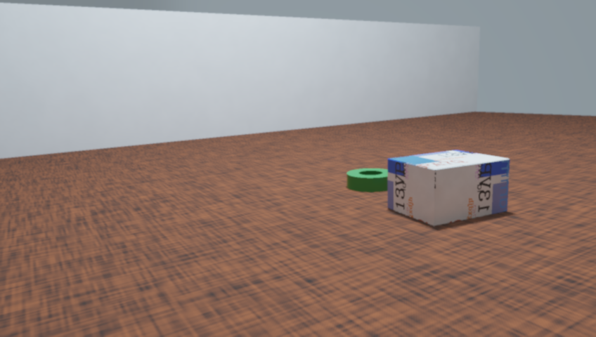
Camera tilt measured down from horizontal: 11 deg
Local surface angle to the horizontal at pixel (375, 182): 90 deg
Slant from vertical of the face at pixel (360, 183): 0 deg
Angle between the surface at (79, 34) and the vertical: 0 deg
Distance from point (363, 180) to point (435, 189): 6.1 inches
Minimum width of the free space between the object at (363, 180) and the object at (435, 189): 2.6 inches
